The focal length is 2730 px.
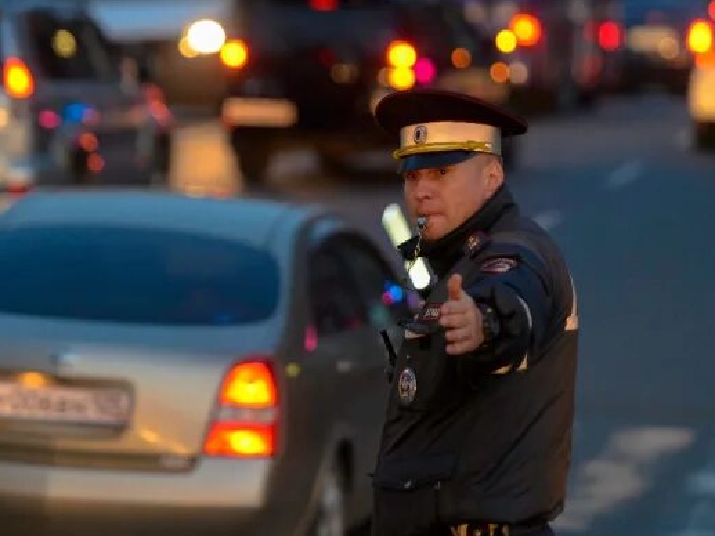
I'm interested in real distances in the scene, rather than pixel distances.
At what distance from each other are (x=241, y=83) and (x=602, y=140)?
8884 mm

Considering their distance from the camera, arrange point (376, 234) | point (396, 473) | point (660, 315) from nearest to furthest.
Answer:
1. point (396, 473)
2. point (660, 315)
3. point (376, 234)

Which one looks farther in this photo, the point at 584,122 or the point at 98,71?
the point at 584,122

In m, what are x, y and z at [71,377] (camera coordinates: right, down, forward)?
(-0.87, 0.33, 8.28)

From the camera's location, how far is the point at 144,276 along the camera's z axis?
884cm

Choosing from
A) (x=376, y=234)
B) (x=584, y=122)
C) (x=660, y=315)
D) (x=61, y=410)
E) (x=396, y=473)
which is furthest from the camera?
(x=584, y=122)

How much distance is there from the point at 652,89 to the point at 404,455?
141ft

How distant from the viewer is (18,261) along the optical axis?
352 inches

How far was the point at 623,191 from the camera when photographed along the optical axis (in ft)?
83.6

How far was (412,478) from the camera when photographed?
16.8 feet

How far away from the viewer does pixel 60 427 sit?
8.29 m

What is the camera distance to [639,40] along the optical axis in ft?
152

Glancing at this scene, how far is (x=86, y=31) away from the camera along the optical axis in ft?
58.0

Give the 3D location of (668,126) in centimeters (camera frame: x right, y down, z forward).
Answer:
(418, -190, 3668)

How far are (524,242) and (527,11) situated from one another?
31.1 m

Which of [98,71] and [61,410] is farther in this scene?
[98,71]

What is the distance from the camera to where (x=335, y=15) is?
25.2 meters

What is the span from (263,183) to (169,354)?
17.6 m

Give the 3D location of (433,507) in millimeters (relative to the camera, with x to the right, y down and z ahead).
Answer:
(142, 448, 5105)

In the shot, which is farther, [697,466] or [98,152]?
[98,152]

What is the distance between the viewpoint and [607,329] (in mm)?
16198

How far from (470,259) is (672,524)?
551 cm

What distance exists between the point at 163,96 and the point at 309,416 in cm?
2955
